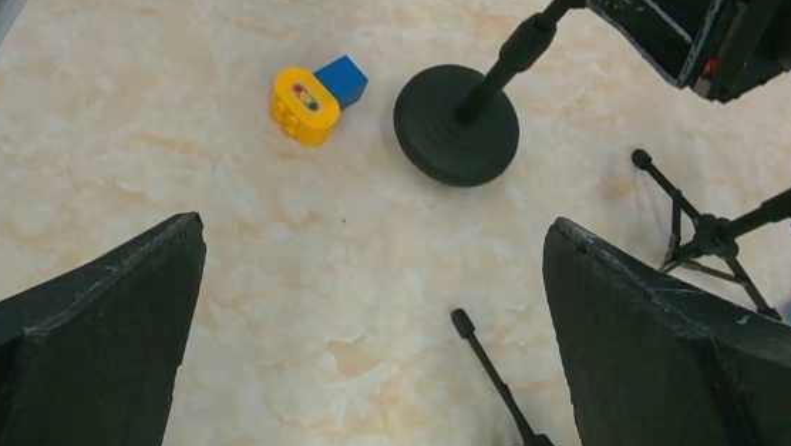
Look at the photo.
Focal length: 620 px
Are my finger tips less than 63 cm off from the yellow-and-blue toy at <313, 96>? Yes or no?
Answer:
Yes.
